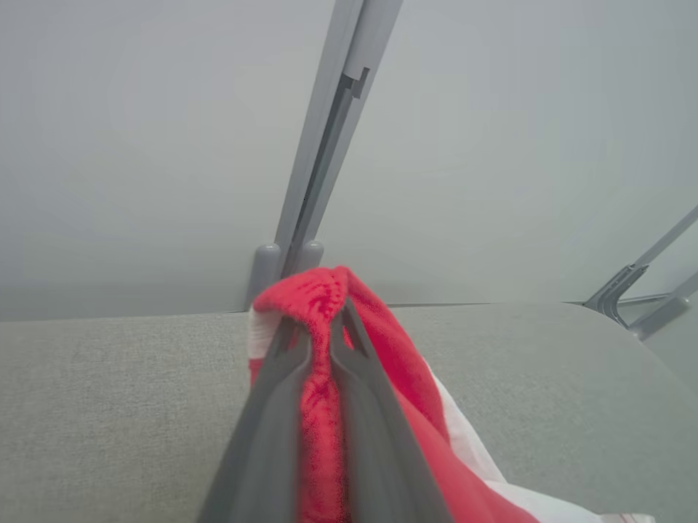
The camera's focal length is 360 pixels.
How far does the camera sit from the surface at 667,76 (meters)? Approx. 0.542 m
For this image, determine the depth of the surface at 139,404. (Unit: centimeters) Approx. 19.4 cm
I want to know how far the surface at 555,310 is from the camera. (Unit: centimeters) Approx. 43.8 cm
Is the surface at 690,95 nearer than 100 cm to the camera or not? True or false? True
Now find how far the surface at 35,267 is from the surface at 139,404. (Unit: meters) Approx. 0.338 m
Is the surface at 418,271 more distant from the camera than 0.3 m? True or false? True
